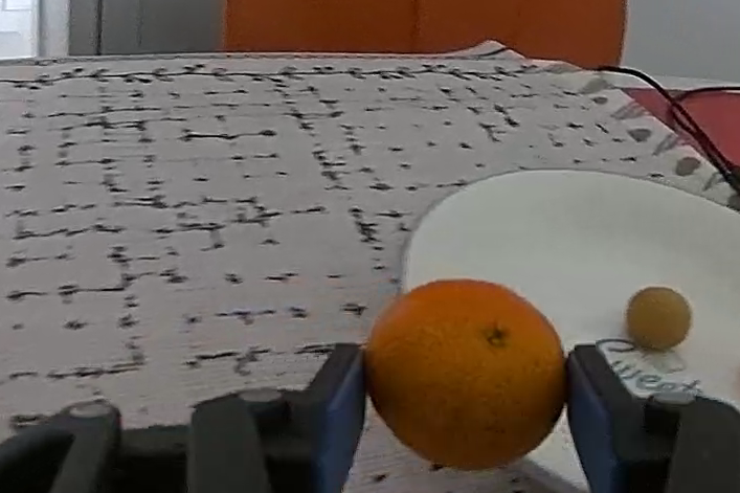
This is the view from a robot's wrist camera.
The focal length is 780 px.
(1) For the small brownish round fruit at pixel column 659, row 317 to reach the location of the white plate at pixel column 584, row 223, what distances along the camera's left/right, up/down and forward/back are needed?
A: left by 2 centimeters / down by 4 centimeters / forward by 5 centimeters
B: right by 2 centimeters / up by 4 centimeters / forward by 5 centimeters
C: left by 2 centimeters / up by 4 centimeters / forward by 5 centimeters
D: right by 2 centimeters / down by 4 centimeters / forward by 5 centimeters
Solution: C
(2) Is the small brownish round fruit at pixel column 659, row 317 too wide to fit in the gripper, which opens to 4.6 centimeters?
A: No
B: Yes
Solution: A
